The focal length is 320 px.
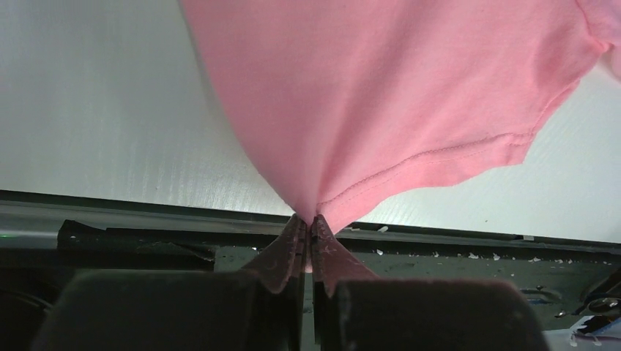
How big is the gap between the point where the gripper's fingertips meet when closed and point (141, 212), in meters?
0.080

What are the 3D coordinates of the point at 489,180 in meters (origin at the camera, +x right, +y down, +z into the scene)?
(0.111, 0.001, 0.196)

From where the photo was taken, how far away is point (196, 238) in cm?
16.3

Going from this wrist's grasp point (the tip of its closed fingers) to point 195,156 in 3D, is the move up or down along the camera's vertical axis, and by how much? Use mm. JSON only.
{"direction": "up", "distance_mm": 28}

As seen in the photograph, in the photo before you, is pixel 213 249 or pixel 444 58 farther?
pixel 213 249

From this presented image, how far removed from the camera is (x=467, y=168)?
0.584 feet

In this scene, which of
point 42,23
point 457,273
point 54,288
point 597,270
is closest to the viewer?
point 42,23

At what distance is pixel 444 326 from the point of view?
3.1 centimetres

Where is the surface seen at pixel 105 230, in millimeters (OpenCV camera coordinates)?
(-99, 25, 150)

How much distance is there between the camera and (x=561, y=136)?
0.619 ft

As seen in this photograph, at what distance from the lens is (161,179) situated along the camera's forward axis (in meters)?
0.139

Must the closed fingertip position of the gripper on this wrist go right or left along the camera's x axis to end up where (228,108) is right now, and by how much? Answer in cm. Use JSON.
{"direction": "left", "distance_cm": 3.2}

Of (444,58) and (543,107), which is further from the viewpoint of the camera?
(543,107)

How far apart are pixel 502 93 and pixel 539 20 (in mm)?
33

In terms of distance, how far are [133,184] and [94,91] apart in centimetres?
4.2

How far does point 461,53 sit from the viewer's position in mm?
136

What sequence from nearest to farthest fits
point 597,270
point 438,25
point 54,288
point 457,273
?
1. point 438,25
2. point 54,288
3. point 457,273
4. point 597,270

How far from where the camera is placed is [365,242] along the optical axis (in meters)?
0.204

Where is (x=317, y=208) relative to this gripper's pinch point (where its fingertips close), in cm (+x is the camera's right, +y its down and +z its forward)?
(0.5, -0.4, 0.5)

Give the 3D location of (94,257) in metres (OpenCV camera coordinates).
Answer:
(-0.107, 0.038, 0.153)

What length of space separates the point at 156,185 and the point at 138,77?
0.048m

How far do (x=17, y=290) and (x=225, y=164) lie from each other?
0.347 ft

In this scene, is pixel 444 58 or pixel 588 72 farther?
pixel 588 72

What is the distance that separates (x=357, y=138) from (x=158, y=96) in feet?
0.272

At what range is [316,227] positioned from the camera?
0.396 feet

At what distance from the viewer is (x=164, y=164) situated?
0.443 feet
